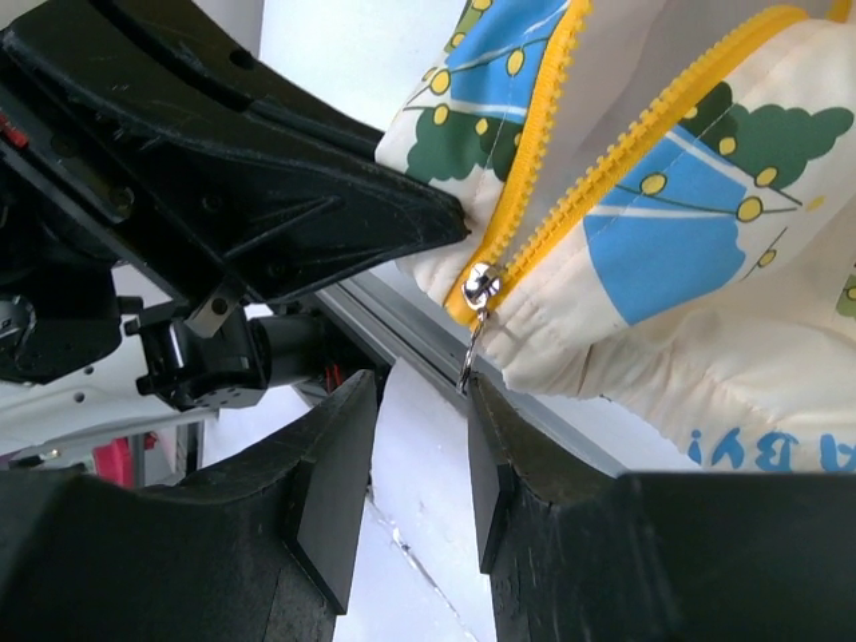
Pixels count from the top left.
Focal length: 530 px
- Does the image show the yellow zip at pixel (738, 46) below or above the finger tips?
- The yellow zip at pixel (738, 46) appears above the finger tips in the image.
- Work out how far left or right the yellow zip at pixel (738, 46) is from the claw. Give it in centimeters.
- Best guess: 6.9 centimetres to the right.
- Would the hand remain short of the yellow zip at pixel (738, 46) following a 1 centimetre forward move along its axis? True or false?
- true
